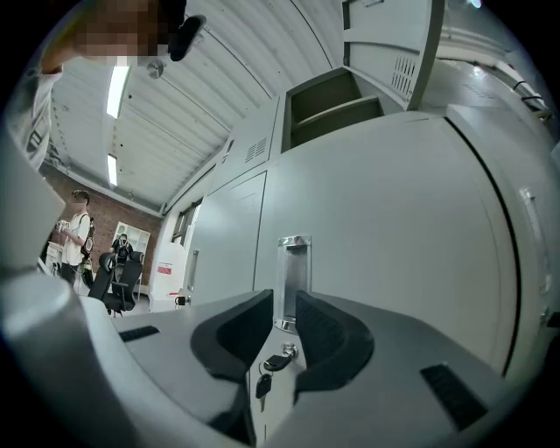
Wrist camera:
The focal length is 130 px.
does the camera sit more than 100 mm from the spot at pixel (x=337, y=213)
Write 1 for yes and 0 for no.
1
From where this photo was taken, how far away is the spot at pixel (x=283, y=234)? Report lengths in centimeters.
17.6 cm
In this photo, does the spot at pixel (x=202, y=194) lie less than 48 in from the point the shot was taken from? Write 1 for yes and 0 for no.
0
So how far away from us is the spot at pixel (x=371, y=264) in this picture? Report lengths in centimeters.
10.7 cm
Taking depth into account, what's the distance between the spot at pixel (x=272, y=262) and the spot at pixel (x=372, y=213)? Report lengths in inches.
5.2 in
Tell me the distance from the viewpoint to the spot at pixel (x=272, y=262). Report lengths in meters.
0.170 m
